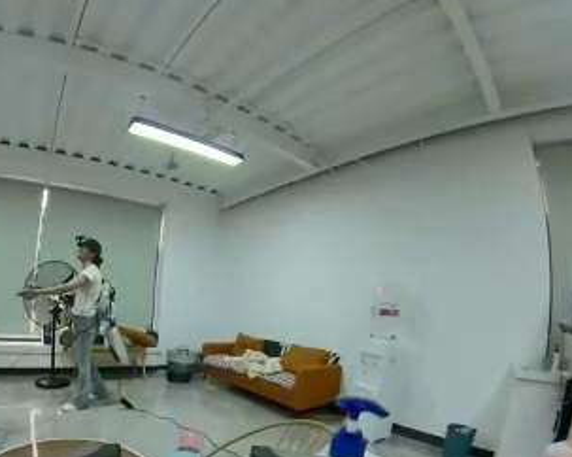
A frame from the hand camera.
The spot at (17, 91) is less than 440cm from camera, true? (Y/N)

Y

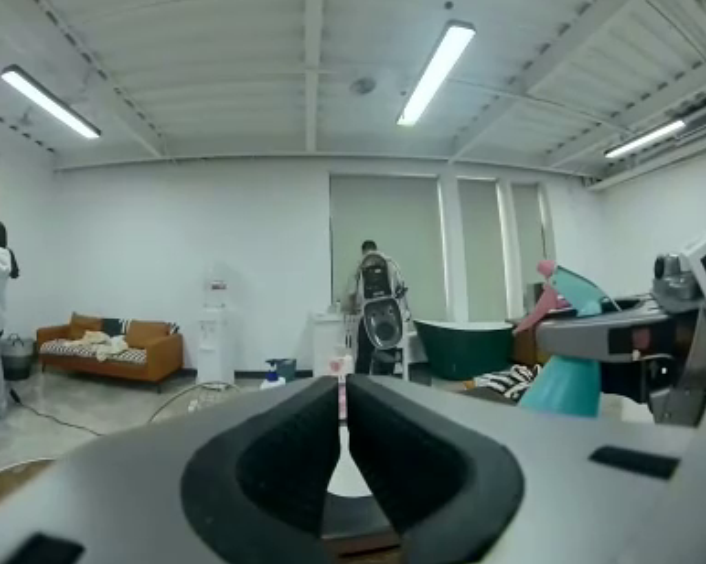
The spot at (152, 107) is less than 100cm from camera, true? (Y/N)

N

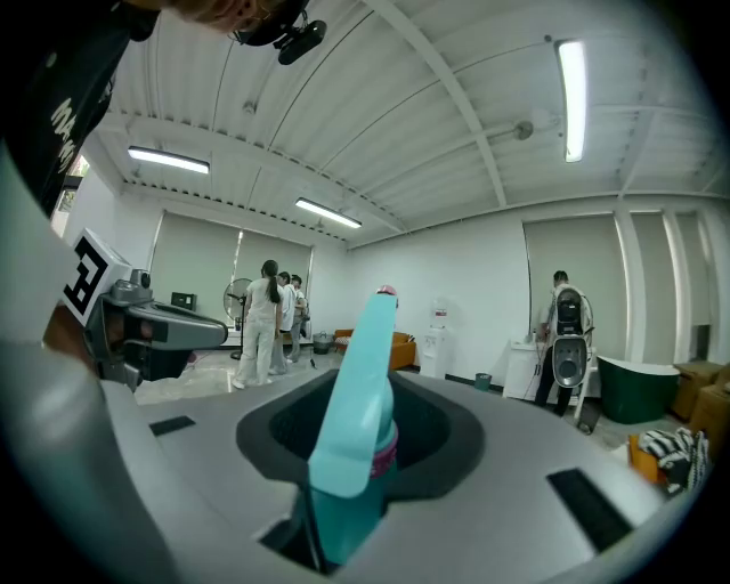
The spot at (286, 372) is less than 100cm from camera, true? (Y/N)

N

